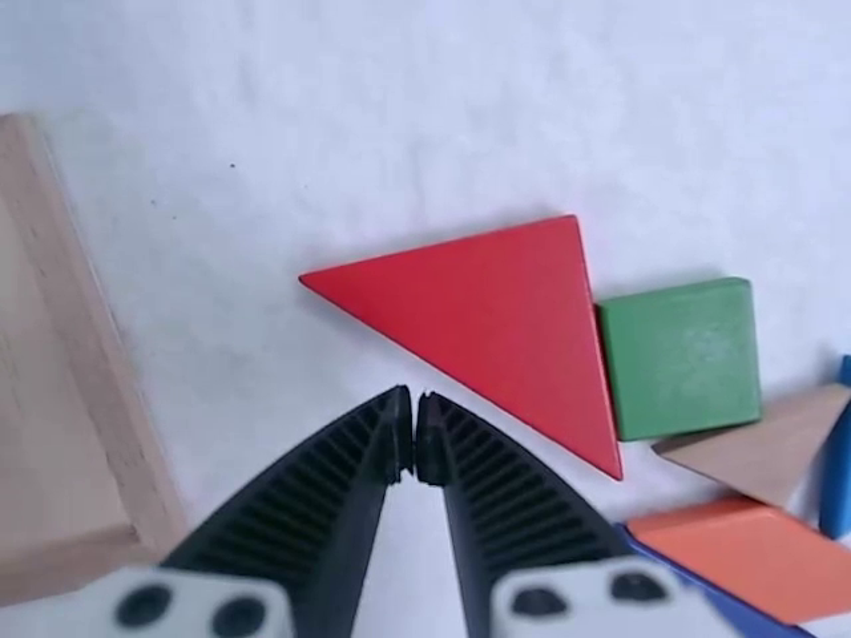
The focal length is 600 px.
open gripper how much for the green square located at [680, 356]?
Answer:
3.7 cm.
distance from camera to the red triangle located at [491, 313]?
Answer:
15.5 cm.
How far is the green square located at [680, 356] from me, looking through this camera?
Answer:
15.4 cm.
